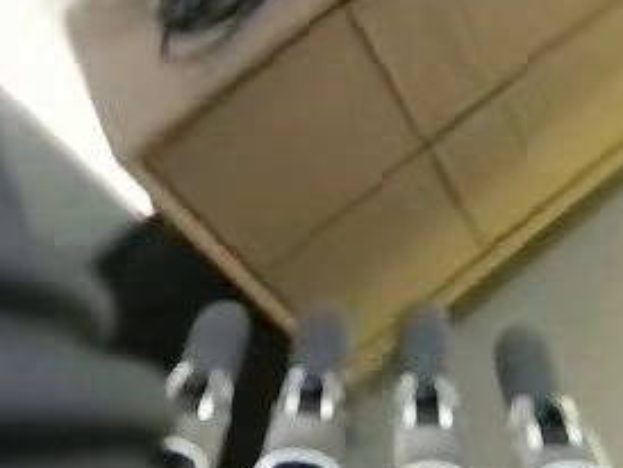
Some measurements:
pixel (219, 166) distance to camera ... 49 cm.
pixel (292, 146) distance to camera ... 51 cm.
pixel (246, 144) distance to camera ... 49 cm.
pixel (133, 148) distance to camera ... 47 cm.
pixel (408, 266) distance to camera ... 61 cm.
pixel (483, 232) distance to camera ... 63 cm.
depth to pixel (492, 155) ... 59 cm.
